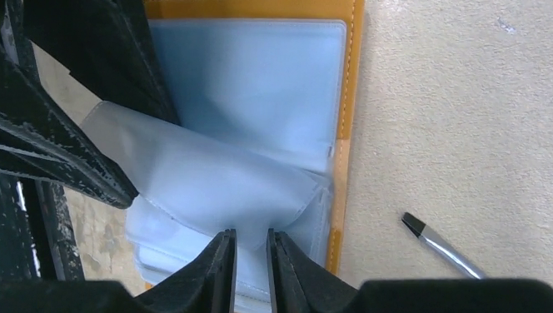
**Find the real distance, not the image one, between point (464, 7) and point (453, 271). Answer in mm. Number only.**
104

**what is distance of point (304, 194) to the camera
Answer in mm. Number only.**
145

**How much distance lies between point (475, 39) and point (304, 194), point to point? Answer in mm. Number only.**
86

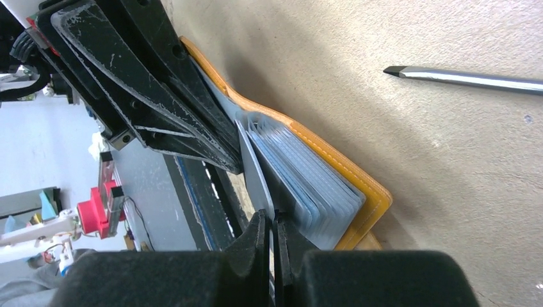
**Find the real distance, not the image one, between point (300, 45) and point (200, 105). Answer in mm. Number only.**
75

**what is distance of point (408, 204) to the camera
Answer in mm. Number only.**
144

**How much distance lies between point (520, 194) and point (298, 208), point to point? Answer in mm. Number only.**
88

